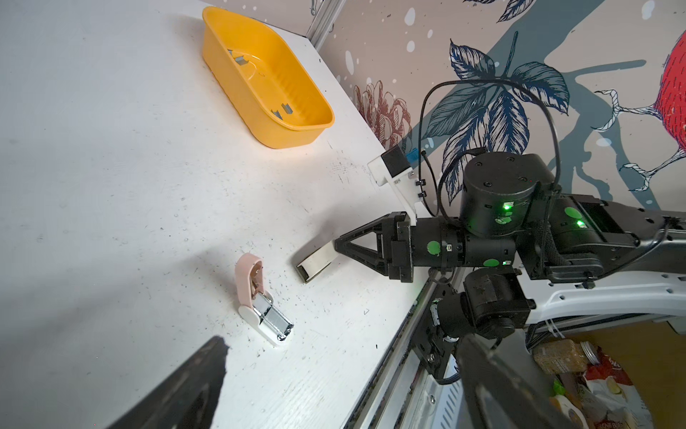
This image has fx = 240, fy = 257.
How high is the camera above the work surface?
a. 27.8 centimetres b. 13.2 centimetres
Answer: a. 27.8 centimetres
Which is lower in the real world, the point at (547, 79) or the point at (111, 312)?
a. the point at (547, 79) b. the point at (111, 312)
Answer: b. the point at (111, 312)
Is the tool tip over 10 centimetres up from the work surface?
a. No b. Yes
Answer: b. Yes
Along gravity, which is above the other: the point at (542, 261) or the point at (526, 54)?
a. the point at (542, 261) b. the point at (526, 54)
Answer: b. the point at (526, 54)
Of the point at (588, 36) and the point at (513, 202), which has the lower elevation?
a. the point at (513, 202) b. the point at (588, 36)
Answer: a. the point at (513, 202)
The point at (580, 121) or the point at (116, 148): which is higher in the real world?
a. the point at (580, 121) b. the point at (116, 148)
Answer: a. the point at (580, 121)
